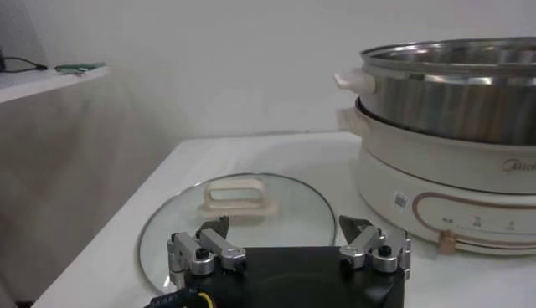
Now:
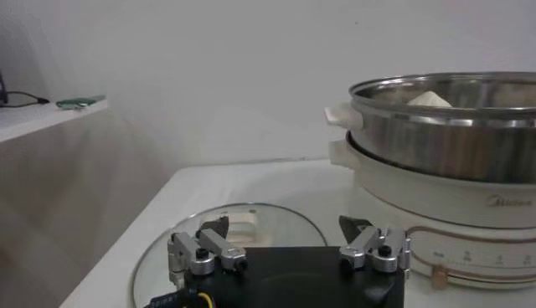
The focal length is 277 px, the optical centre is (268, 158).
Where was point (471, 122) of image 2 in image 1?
[491, 80]
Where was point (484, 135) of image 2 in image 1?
[504, 93]
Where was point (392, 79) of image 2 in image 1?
[405, 46]
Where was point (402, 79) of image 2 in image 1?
[416, 46]
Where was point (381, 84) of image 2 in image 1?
[394, 51]
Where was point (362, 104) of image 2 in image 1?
[374, 66]
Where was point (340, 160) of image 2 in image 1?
[348, 126]
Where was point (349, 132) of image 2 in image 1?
[359, 99]
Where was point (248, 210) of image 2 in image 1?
[254, 178]
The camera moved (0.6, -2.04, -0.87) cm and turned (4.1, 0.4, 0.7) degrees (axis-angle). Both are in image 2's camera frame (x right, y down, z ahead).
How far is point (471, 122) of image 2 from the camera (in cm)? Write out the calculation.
Match in image 1: (491, 80)
Lens distortion: small
Corrected for the turn = (491, 80) rotated by (-4.1, -0.4, -0.7) degrees = (483, 99)
Shift in y = 99 − 122 = -23 px
Pixels from centre = 99 − 158 = -59 px
Depth = (focal length × move down − pixels from centre × move ahead) / shift = (277 × (-2.04) − (-59) × (-0.87)) / (-23) = (-565.08 − 51.33) / (-23) = -616.41 / (-23) = 26.8 cm
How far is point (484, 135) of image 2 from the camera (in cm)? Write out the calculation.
Match in image 1: (504, 93)
Lens distortion: small
Corrected for the turn = (504, 93) rotated by (-4.1, -0.4, -0.7) degrees = (497, 111)
Shift in y = 111 − 135 = -24 px
Pixels from centre = 111 − 158 = -47 px
Depth = (focal length × move down − pixels from centre × move ahead) / shift = (277 × (-2.04) − (-47) × (-0.87)) / (-24) = (-565.08 − 40.89) / (-24) = -605.97 / (-24) = 25.2 cm
